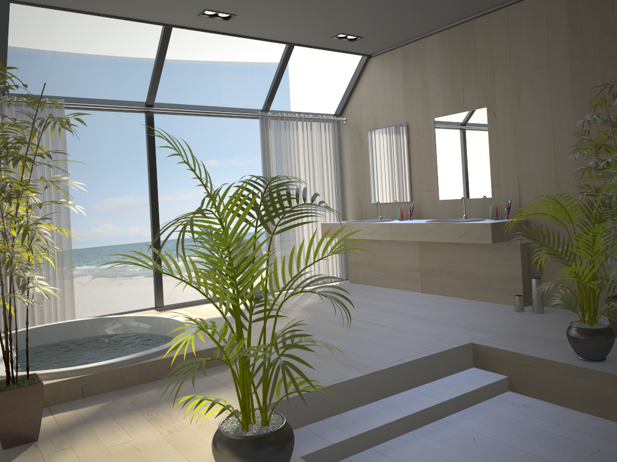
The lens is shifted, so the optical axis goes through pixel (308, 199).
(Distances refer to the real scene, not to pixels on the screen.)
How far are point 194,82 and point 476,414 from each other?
14.6m

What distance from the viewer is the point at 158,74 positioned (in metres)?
5.28

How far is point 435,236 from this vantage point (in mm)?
4986

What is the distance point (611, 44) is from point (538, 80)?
644 mm

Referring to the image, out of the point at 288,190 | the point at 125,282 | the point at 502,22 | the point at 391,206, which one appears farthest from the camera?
the point at 125,282

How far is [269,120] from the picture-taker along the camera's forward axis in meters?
6.17

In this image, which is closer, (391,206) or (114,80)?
(391,206)

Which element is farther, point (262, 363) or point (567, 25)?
point (567, 25)

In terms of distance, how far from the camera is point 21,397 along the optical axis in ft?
7.86

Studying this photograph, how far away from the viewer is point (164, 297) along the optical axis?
1564cm

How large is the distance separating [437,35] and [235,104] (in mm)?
11602

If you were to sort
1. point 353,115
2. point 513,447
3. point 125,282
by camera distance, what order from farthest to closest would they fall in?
point 125,282
point 353,115
point 513,447

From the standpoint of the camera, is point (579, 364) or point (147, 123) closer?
point (579, 364)

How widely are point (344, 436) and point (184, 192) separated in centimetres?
1385

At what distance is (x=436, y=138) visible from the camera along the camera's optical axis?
5.61m

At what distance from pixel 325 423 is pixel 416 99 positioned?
389 centimetres

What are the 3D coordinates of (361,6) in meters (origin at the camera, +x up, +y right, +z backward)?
(1.72, 0.48, -4.77)

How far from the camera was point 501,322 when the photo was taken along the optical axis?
420 cm

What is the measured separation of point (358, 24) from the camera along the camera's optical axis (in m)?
5.24

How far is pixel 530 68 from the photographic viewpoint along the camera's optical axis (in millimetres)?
4704

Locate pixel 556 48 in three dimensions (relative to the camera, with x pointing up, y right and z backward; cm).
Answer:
(127, 209, -451)

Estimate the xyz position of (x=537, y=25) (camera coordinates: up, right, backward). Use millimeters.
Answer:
(1511, 1988, -4637)

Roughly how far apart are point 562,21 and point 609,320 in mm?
2455
